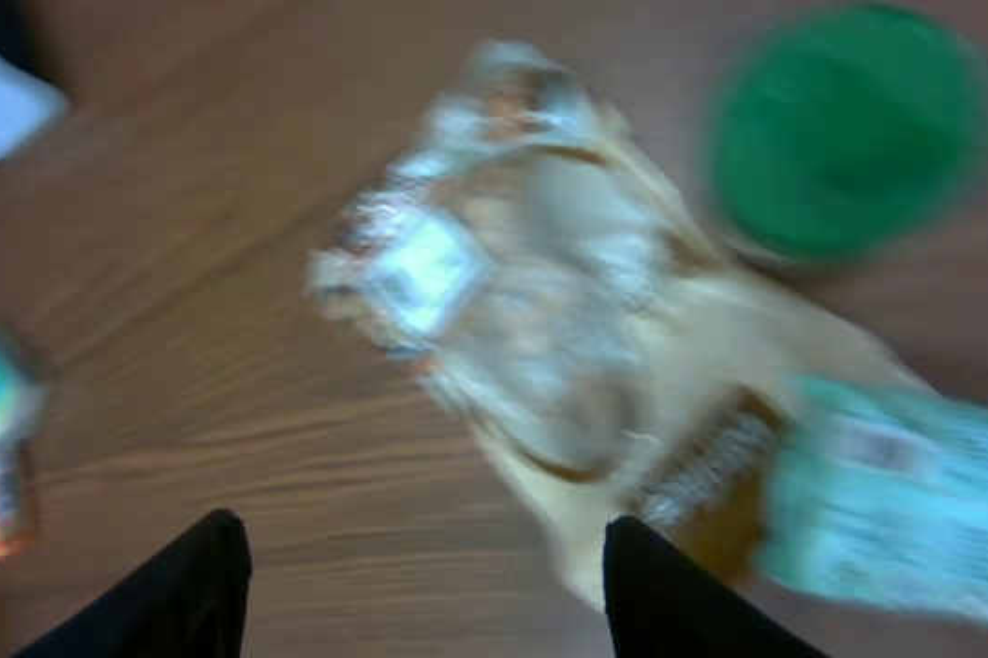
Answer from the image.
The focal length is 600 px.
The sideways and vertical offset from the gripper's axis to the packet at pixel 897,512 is 6.1 inches right and 2.7 inches down.
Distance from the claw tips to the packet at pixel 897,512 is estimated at 7.5 inches.
